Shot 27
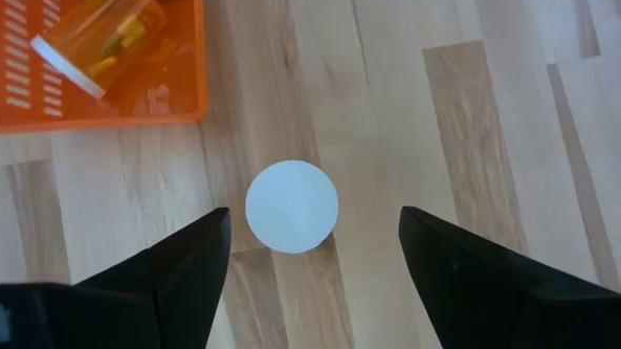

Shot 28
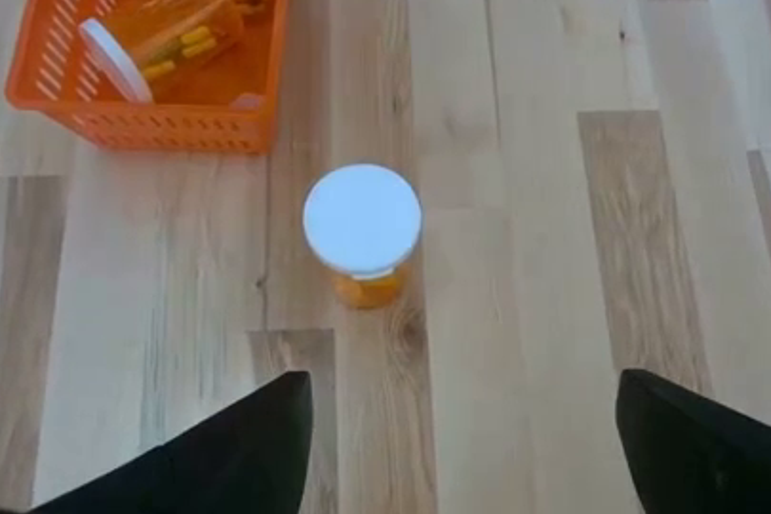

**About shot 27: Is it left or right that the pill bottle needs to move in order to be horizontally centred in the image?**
Right.

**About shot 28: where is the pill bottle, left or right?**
Left.

